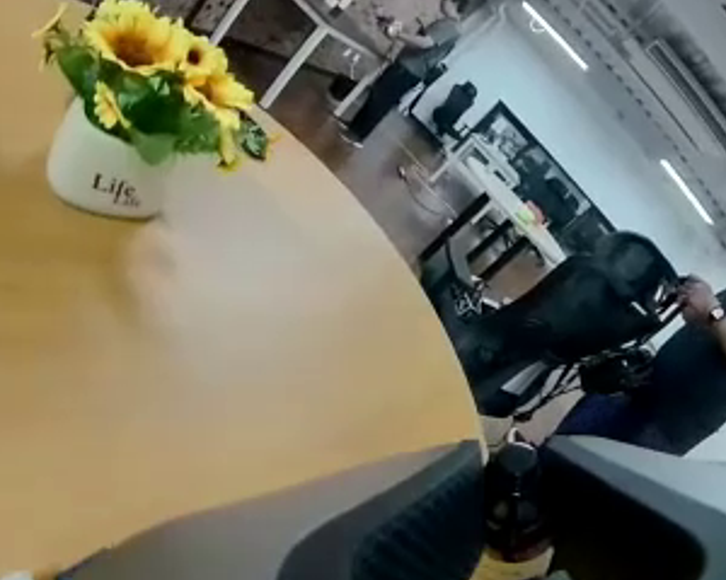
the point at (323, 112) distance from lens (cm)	323.9
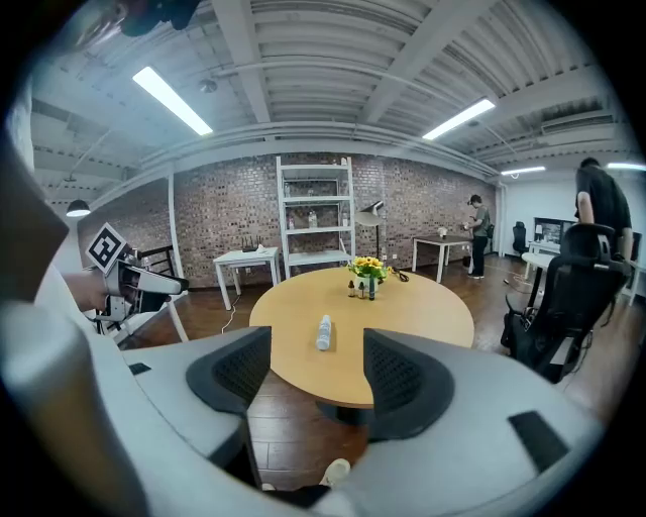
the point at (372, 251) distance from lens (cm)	287.3
